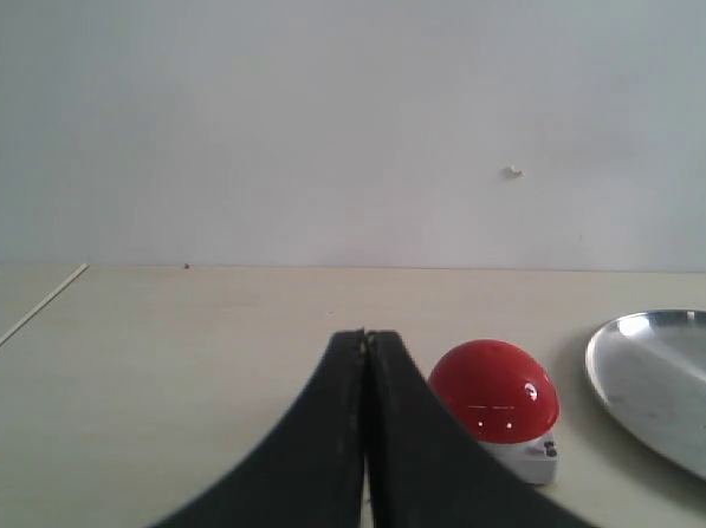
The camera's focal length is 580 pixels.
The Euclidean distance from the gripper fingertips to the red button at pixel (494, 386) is 30.3 centimeters.
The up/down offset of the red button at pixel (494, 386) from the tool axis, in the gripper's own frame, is 17.5 centimeters down.
